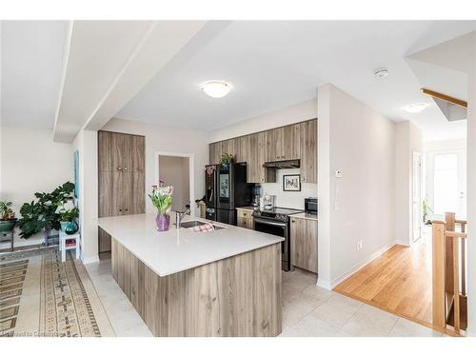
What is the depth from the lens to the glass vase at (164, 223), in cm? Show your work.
Edges: (163, 213), (163, 231)
Actual span across the view ~ 18.4 cm
Span in pixels = 231 - 213 = 18 px
Focal length ~ 230 px
Depth = focal length * actual span / span in pixels = 230 * 18.4 / 18 = 235.1 cm
